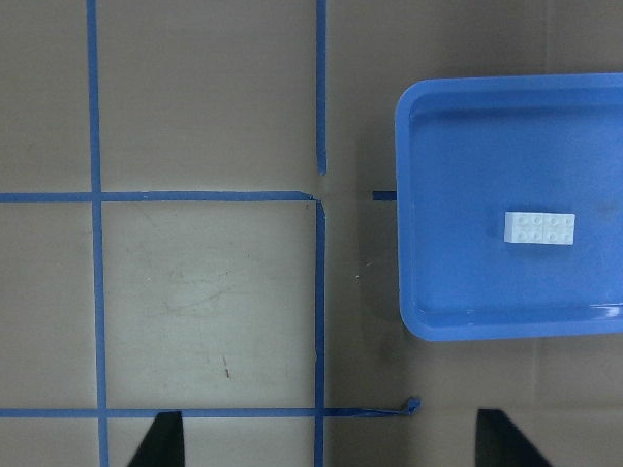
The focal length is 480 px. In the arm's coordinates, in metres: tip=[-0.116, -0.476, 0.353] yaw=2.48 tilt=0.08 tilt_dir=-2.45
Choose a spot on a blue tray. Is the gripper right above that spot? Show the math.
Blue tray: at (489, 148)
Where the gripper would land: (303, 285)
Offset right in the picture ≈ 0.202 m
Offset up in the picture ≈ 0.144 m
Picture right, in the arm's axes = (cos(yaw), sin(yaw)) = (cos(2.48), sin(2.48)) = (-0.789, 0.614)
Picture up, in the arm's axes = (-sin(yaw), cos(yaw)) = (-0.614, -0.789)
Move = offset right × picture right + offset up × picture up = 0.202 × (-0.789, 0.614) + 0.144 × (-0.614, -0.789) = (-0.248, 0.010) m
Goal = tip + move = (-0.116, -0.476) + (-0.248, 0.010) = (-0.364, -0.466) m
Length of the move = √((-0.248)² + 0.010²) = 0.248 m
Lined up (within 0.02 m)? 0.248 ≥ 0.02, so no
